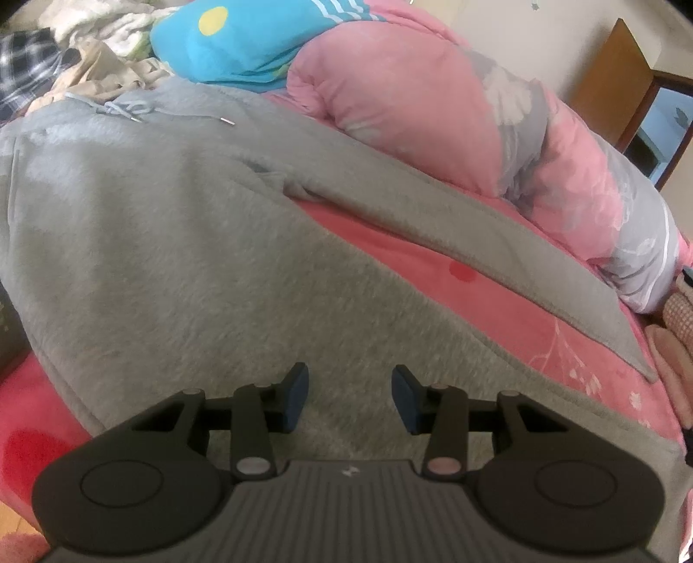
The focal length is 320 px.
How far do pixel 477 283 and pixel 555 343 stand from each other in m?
0.115

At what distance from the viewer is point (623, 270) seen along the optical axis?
0.499m

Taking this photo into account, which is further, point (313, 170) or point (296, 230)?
point (313, 170)

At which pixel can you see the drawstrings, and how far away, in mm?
(130, 111), 265 mm

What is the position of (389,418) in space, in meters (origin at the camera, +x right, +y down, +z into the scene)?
(0.020, 0.062, 0.152)

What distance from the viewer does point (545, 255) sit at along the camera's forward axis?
0.450 m

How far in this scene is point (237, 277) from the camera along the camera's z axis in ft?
0.591

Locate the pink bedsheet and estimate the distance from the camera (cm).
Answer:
[433, 282], 27.4 cm

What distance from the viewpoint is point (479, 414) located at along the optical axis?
89 millimetres

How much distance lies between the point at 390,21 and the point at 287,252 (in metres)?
0.443

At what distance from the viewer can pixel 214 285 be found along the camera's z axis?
171mm

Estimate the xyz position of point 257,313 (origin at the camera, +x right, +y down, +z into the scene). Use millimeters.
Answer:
(-49, 10, 168)

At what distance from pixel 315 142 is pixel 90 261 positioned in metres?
0.310

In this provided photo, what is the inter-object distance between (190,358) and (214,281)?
0.052 meters

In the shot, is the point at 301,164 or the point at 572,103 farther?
the point at 572,103

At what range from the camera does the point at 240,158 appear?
27.4 cm

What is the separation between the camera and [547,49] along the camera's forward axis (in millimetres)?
1536

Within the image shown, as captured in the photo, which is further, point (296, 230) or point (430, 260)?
point (430, 260)

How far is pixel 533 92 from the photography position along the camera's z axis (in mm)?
414
